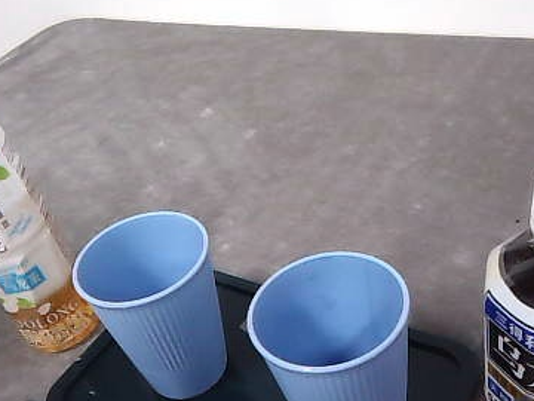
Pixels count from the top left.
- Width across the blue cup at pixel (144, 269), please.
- 7.2 cm wide.
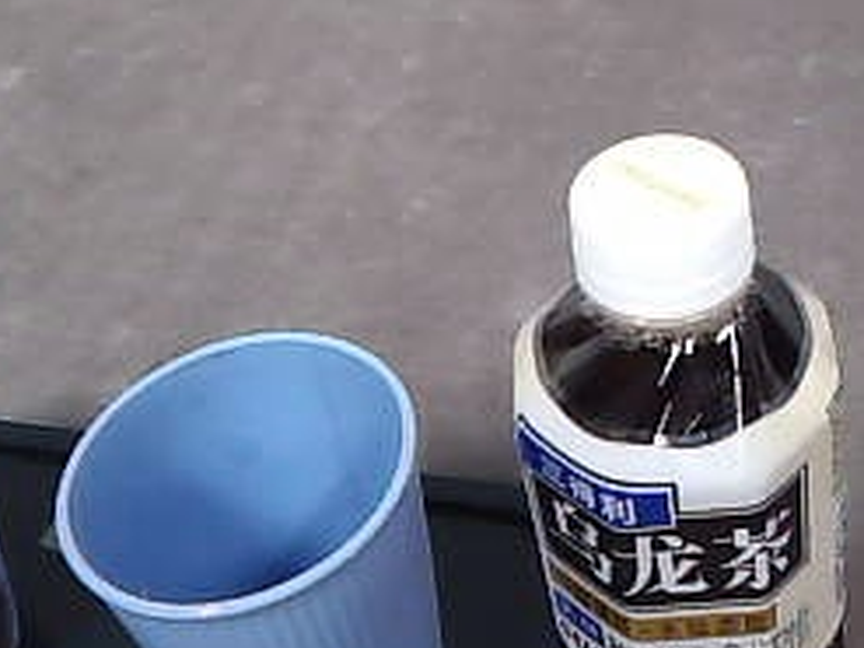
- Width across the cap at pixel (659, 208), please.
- 3.0 cm wide.
